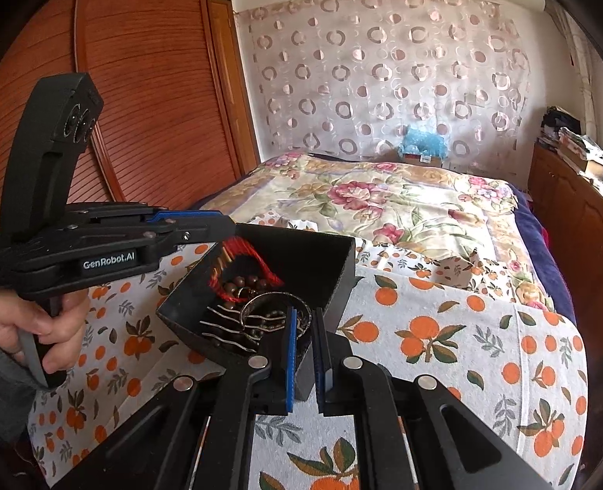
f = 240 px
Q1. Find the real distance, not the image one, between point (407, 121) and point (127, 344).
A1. About 2.005 meters.

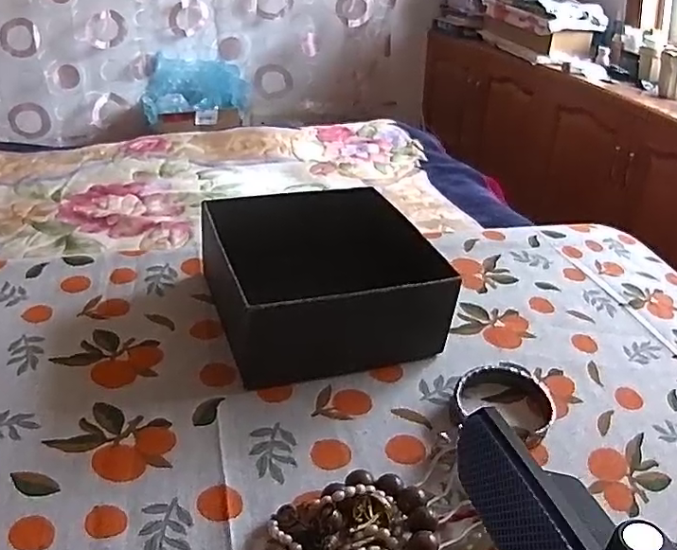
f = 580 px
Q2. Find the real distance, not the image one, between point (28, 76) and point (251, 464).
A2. About 2.011 meters.

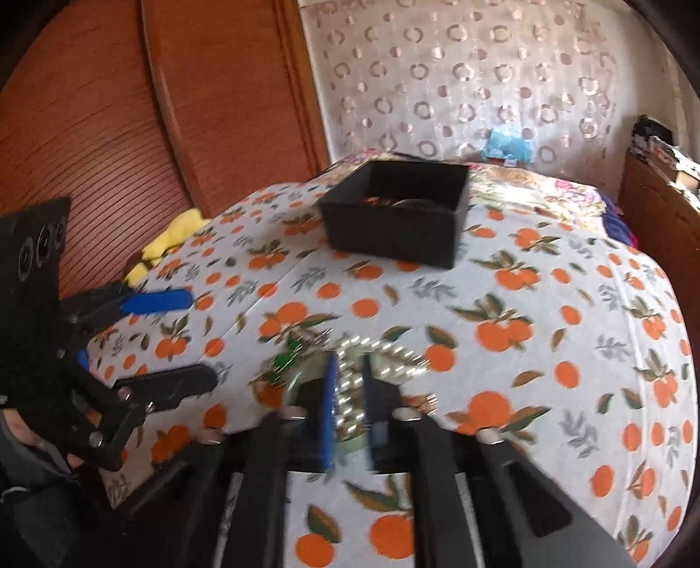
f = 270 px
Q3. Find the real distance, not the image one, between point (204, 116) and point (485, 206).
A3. About 0.979 meters.

